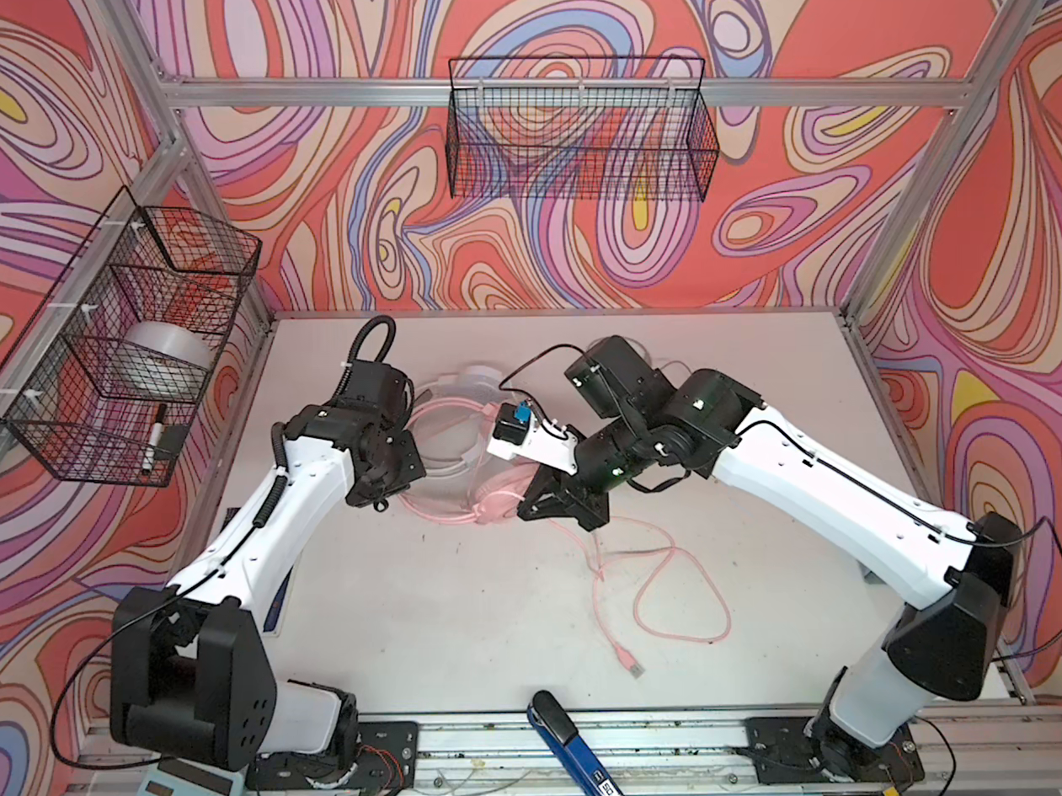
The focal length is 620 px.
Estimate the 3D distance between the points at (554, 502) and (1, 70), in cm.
75.1
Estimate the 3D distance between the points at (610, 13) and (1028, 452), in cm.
83.8
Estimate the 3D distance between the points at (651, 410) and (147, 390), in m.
0.613
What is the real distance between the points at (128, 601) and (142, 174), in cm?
70.1
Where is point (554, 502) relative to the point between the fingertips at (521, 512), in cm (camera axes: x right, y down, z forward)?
3.6, -1.4, -1.1
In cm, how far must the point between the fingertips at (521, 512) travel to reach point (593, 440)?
13.7
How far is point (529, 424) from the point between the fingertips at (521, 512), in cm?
13.8
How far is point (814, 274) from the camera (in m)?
1.239
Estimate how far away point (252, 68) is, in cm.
91.7
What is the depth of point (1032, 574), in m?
0.838
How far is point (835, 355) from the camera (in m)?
1.190
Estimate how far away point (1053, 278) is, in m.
0.802
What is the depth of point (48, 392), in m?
0.671
